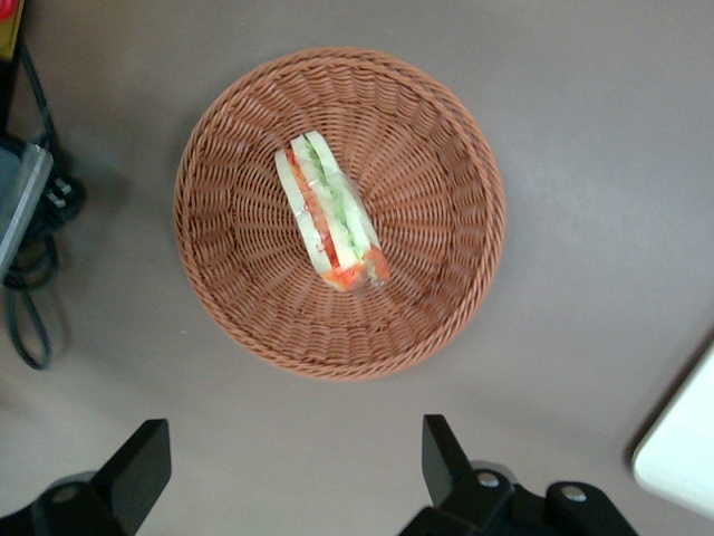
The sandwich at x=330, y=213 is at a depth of 33.3 centimetres.
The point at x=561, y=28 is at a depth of 37.7 centimetres.
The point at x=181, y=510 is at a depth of 54.7 centimetres.
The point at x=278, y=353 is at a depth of 42.1 centimetres.
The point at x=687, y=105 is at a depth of 38.5 centimetres.
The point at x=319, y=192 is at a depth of 34.7 centimetres.
